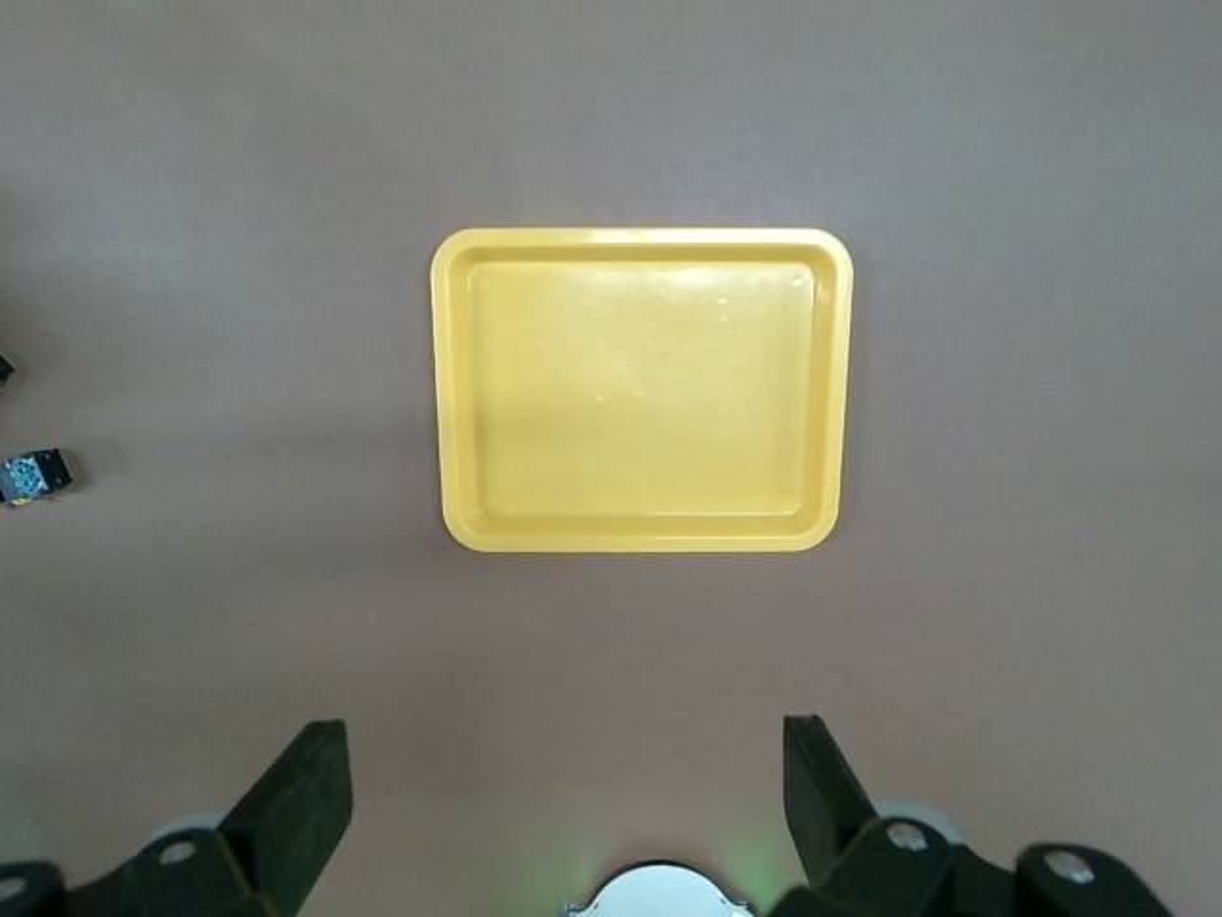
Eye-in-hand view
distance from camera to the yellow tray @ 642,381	0.628 metres.
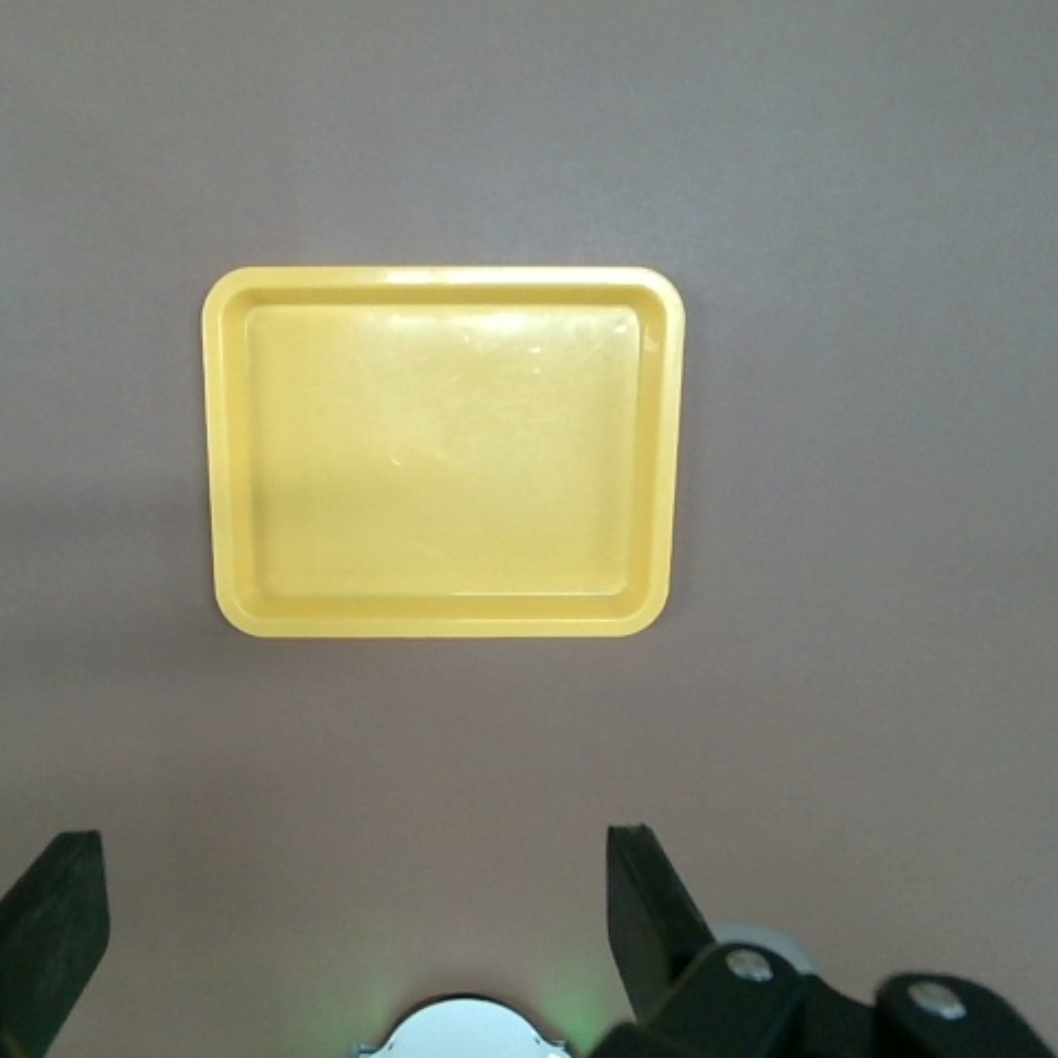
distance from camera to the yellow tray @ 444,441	0.633 metres.
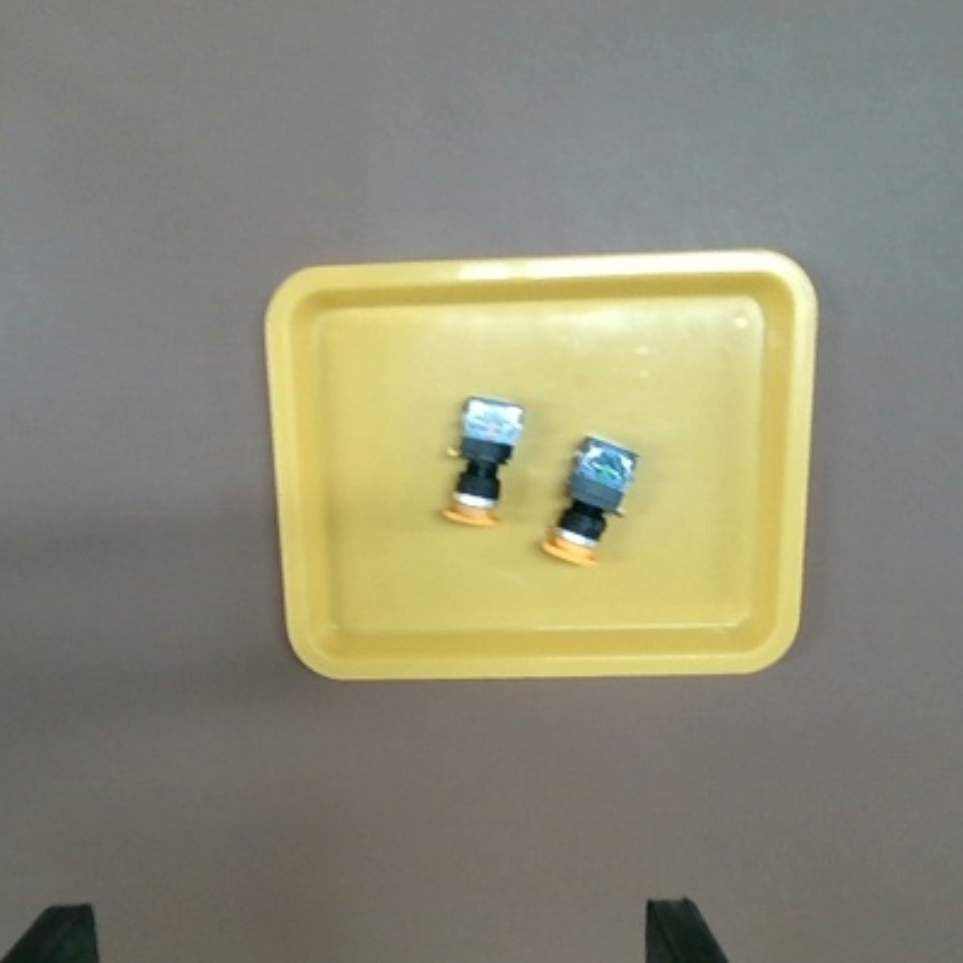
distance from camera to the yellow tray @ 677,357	0.591 metres.
